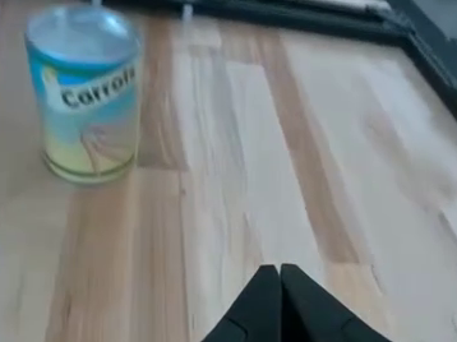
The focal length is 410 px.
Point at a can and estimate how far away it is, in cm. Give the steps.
Location: (86, 96)
Opposite edges: (38, 99), (139, 86)
Apparent size = sqrt((139 - 38)**2 + (99 - 86)**2) = 102 px
Real size ~ 6.4 cm
Depth = focal length * real size / apparent size = 410 * 6.4 / 102 = 25.7 cm
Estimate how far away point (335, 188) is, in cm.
35.8
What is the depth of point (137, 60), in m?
0.262
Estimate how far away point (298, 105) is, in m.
0.437
